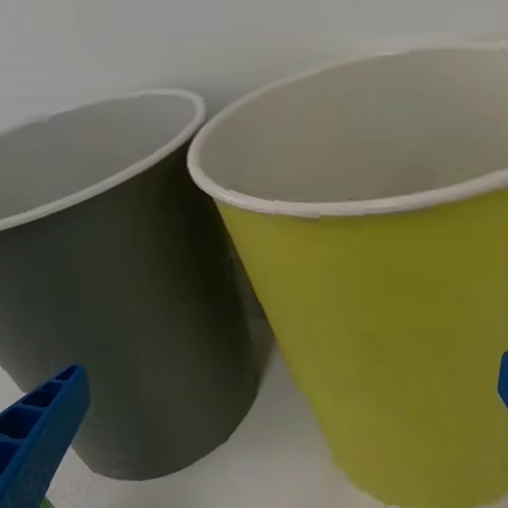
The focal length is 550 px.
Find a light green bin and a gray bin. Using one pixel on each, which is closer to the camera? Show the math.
Light green bin: pixel (424, 324), depth: about 23.8 cm
Gray bin: pixel (114, 324), depth: about 31.9 cm
Depths: 23.8 < 31.9
Closer to the camera: light green bin
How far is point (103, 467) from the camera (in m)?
0.40
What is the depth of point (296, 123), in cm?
36.8
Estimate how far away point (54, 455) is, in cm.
12.2
